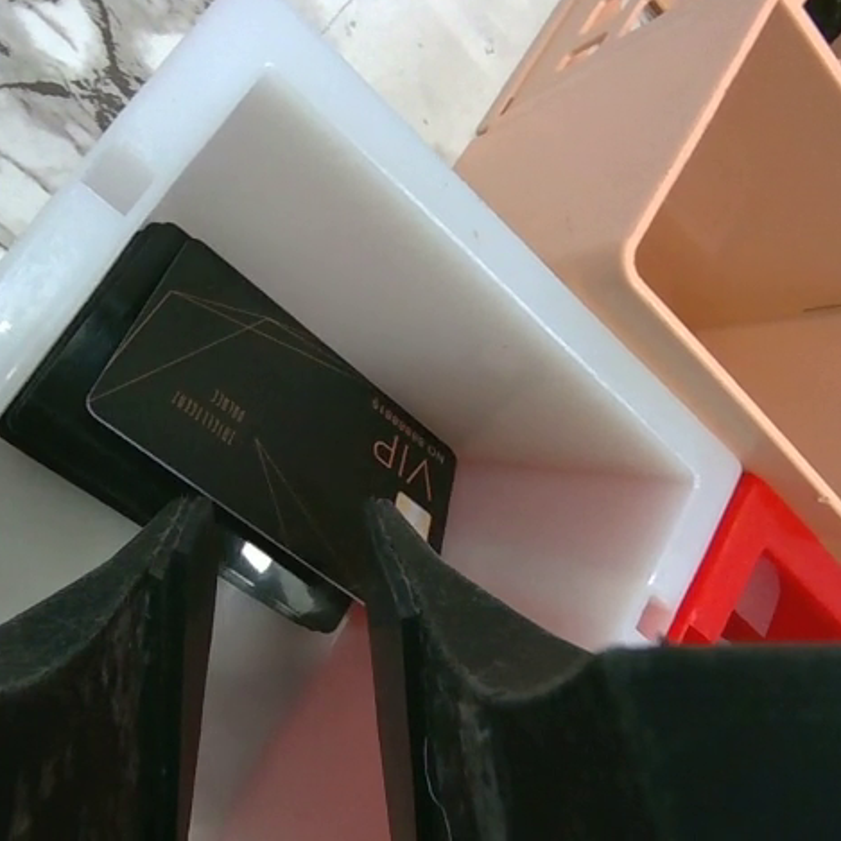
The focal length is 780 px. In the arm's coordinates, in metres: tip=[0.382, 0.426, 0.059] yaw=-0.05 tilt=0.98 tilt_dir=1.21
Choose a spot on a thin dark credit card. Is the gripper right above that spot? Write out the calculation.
Thin dark credit card: pixel (223, 391)
Where the gripper would land: (240, 505)
Error right in the image ≈ -0.004 m
Error up in the image ≈ 0.026 m
Image right, in the arm's axes = (cos(yaw), sin(yaw)) = (cos(-0.05), sin(-0.05)) = (0.999, -0.050)
Image up, in the arm's axes = (-sin(yaw), cos(yaw)) = (0.050, 0.999)
Move = error right · image right + error up · image up = -0.004 · (0.999, -0.050) + 0.026 · (0.050, 0.999) = (-0.003, 0.026) m
Target = tip + move = (0.382, 0.426) + (-0.003, 0.026) = (0.379, 0.452) m
Length of the move = √((-0.003)² + 0.026²) = 0.026 m
Lined up (within 0.02 m)? 0.026 ≥ 0.02, so no
